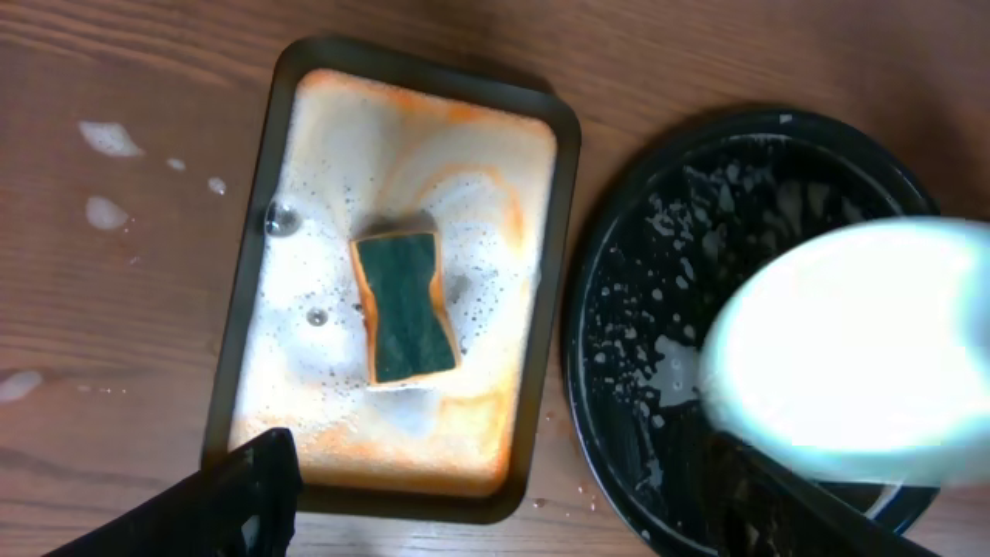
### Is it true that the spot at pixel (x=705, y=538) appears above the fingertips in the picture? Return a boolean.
false

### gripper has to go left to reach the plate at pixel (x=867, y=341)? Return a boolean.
false

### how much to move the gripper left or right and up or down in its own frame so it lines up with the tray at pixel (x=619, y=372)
right: 3.5 inches / down: 5.8 inches

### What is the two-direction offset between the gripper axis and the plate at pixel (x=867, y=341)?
right: 9.6 inches / down: 4.3 inches

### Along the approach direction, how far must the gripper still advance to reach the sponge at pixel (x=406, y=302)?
approximately 7.7 inches

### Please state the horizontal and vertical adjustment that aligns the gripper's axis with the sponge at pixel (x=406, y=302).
left: 2.2 inches / down: 2.9 inches

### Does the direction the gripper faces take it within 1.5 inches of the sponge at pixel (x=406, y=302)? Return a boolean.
false

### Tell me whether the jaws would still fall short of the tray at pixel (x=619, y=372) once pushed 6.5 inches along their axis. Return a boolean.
true

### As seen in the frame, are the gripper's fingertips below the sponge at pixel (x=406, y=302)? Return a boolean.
true

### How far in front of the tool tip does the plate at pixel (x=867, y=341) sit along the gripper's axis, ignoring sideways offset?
approximately 8.2 inches

